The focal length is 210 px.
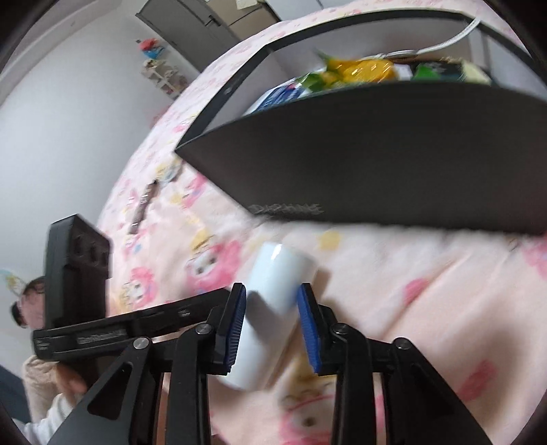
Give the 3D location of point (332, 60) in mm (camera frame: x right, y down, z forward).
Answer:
(47, -132, 114)

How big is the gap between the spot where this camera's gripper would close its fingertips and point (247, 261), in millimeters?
65

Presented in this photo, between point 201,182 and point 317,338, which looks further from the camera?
point 201,182

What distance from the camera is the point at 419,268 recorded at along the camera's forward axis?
0.107m

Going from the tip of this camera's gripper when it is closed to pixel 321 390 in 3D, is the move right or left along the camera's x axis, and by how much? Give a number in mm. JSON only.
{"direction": "right", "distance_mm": 30}

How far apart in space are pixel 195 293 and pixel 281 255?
0.417 ft

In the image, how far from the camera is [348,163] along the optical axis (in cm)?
10.3

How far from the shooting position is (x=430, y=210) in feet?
0.345

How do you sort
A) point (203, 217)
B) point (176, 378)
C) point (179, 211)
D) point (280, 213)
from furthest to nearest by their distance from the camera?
point (179, 211)
point (203, 217)
point (280, 213)
point (176, 378)

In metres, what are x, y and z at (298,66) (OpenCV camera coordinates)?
(0.042, -0.251, 0.240)

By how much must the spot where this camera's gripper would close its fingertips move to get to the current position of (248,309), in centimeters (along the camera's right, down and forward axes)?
(-1.5, 1.0, -0.5)

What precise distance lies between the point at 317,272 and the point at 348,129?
0.099 metres

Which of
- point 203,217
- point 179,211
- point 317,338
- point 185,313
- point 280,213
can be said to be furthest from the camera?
point 179,211

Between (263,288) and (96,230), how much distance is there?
16.7 centimetres

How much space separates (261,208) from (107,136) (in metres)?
2.396

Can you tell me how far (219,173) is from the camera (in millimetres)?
158

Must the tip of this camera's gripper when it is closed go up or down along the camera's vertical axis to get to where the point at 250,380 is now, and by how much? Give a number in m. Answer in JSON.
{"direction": "down", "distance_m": 0.058}

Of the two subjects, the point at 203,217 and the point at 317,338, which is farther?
the point at 203,217

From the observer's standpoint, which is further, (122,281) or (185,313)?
(122,281)

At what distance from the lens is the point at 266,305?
123 millimetres

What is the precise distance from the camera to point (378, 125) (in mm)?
73

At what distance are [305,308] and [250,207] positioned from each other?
0.128 m

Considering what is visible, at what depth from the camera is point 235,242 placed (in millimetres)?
207

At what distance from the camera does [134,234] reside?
386 mm

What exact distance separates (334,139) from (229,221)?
0.512ft

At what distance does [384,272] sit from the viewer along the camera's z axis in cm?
12.1

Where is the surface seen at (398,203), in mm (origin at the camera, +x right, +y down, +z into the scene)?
(80, -20, 114)
